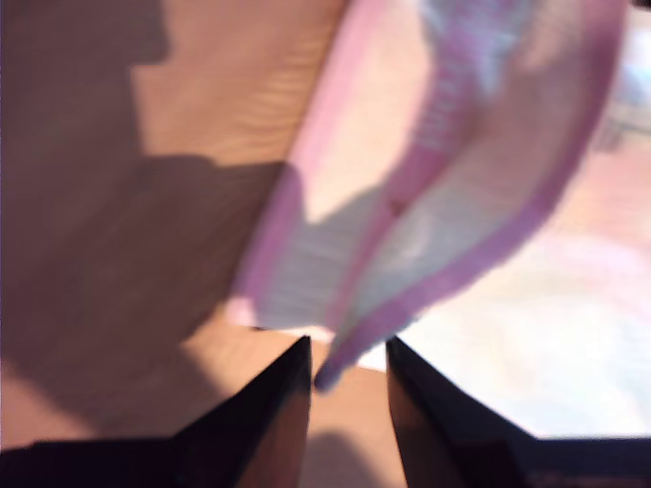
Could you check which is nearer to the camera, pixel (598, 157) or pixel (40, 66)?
pixel (40, 66)
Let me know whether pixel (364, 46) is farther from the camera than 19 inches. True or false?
false
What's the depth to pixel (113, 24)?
6.7 inches
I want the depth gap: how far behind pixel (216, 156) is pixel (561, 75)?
1.5 inches
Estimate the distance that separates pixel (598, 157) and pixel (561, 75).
1.9 inches
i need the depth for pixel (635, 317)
9.7 inches
